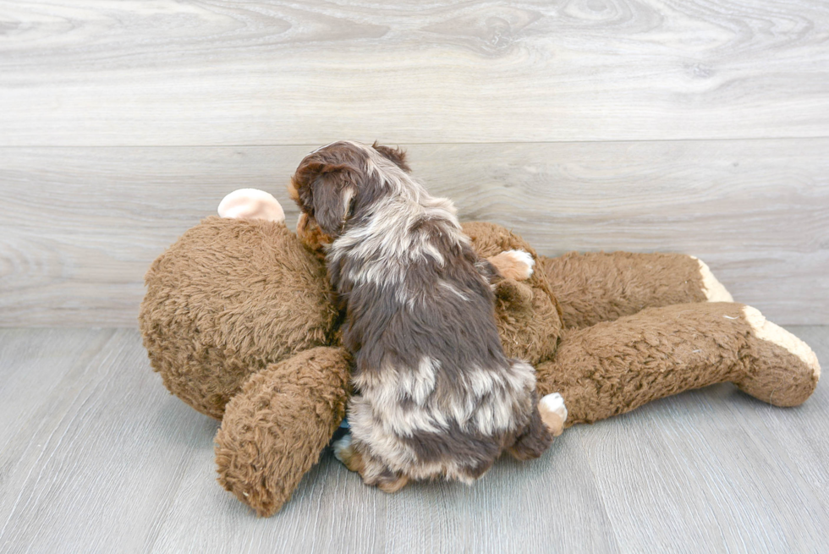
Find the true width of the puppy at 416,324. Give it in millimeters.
151 millimeters.
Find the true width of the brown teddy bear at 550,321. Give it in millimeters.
276 millimeters.
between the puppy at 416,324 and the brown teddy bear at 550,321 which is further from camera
The brown teddy bear.
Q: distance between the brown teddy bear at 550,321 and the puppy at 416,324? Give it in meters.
0.161 meters.
